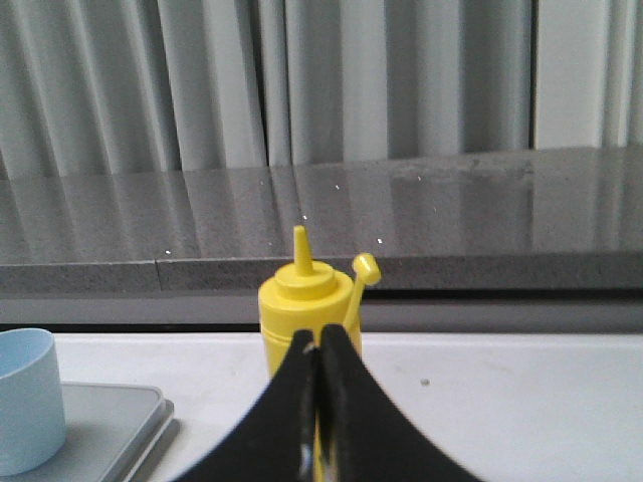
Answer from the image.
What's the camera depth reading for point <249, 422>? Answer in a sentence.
Point <249, 422> sits about 7.5 cm away.
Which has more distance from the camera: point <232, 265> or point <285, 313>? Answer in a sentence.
The more distant is point <232, 265>.
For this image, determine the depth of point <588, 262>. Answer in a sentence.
It's roughly 51.4 cm from the lens.
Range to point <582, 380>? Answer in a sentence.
It's 46.4 cm away.
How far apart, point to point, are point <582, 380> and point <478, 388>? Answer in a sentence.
I get 9.6 cm.
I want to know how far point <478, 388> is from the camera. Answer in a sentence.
I'd say 46.5 cm.
